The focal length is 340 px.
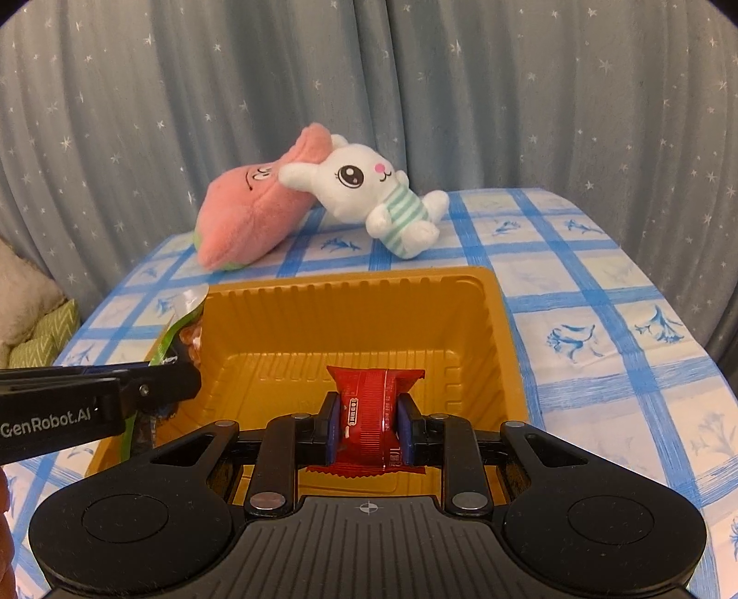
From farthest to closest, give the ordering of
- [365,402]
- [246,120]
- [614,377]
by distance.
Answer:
[246,120]
[614,377]
[365,402]

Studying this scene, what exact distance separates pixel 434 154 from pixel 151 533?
2.076 ft

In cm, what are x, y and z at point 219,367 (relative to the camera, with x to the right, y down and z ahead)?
(-14.0, 4.6, 30.4)

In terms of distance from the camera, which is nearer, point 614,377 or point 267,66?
point 614,377

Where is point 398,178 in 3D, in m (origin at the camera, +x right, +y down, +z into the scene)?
(0.038, -0.172, 0.396)

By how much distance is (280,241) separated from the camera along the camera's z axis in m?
0.461

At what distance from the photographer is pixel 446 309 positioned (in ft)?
0.860

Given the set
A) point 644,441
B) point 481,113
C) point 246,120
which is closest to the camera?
point 644,441

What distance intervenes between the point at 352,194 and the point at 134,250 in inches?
27.71

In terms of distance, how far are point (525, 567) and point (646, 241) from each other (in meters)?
1.003

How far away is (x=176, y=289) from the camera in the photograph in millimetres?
455

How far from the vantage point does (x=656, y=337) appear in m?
0.243

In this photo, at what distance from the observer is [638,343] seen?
9.67 inches

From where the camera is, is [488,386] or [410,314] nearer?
[488,386]

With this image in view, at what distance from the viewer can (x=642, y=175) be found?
1.699 ft

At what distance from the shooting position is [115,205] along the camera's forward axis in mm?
645

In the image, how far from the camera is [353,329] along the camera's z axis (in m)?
0.285

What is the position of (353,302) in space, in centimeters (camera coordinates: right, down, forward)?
(-1.1, -1.3, 27.1)

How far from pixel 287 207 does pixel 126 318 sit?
289 millimetres

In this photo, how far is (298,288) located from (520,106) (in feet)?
1.808

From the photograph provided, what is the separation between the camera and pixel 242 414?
26.4 centimetres

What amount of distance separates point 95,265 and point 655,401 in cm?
117.8

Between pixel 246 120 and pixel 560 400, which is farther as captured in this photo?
pixel 246 120
